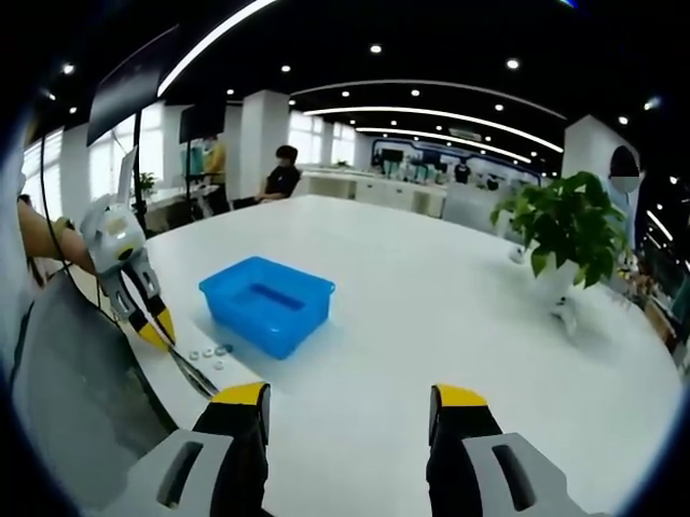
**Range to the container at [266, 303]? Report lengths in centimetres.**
approx. 34.0 centimetres

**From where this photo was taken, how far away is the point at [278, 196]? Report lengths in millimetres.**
approx. 2089 millimetres

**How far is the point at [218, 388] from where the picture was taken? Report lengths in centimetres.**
approx. 19.8 centimetres

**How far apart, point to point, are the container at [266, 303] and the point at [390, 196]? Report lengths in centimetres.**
approx. 266.2 centimetres

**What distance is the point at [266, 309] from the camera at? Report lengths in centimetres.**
approx. 32.7 centimetres

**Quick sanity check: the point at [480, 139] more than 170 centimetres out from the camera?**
yes

